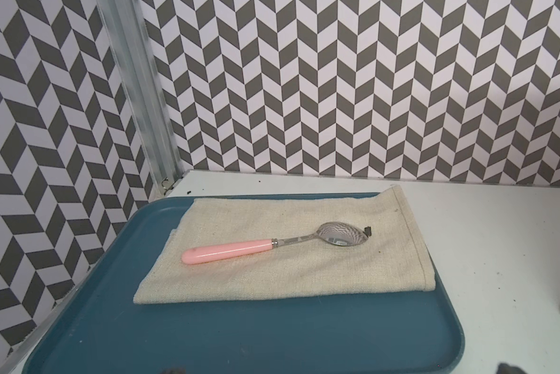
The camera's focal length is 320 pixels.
How far would the fingers have to move in a straight line to touch the beige cloth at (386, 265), in millimetres? Tell me briefly.
About 207 mm from the beige cloth.
Is the gap between the fingertips and the blue tray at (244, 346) smaller than 300 mm?
Yes.
